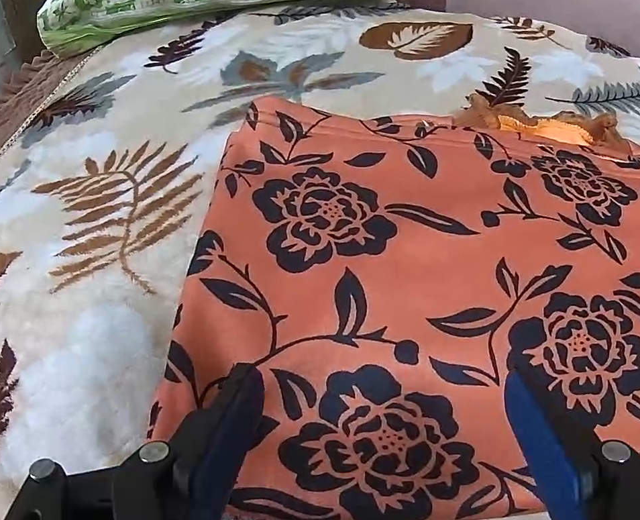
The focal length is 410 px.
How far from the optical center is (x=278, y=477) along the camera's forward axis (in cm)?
15.0

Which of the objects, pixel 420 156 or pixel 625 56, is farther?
pixel 625 56

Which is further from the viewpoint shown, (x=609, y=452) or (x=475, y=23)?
(x=475, y=23)

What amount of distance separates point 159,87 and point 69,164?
12.8 centimetres

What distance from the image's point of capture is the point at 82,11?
0.413 meters

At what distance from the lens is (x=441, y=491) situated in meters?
0.140

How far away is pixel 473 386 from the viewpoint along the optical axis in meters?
0.165

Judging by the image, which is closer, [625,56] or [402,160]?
[402,160]

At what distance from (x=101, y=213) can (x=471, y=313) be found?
0.831 feet

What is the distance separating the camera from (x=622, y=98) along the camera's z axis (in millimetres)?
355

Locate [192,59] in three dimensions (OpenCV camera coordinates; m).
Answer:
(-0.152, -0.224, 0.414)

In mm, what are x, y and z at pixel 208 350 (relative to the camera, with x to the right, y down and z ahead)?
(-49, 39, 173)

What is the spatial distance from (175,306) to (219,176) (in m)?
0.080

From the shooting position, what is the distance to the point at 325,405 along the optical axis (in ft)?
0.543

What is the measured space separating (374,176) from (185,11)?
404 mm

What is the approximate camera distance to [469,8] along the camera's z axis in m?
0.517

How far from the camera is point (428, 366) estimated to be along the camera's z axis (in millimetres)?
172

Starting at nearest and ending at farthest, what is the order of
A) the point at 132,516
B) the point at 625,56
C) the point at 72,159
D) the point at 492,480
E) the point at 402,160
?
the point at 132,516
the point at 492,480
the point at 402,160
the point at 72,159
the point at 625,56

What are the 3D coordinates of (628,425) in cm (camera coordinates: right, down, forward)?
(13.6, 7.7, 13.7)

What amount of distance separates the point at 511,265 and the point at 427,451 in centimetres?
10.4

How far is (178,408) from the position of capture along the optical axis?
0.156 meters

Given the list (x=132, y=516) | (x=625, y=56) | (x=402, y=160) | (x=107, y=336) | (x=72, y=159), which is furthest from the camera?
(x=625, y=56)

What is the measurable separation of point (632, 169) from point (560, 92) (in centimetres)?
15.5
